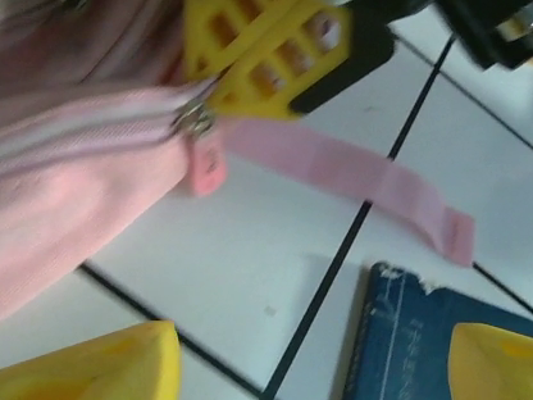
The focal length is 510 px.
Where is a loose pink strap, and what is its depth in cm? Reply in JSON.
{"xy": [346, 180], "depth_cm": 21.7}
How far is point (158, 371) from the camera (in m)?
0.082
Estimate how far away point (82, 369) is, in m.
0.072
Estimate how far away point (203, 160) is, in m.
0.163
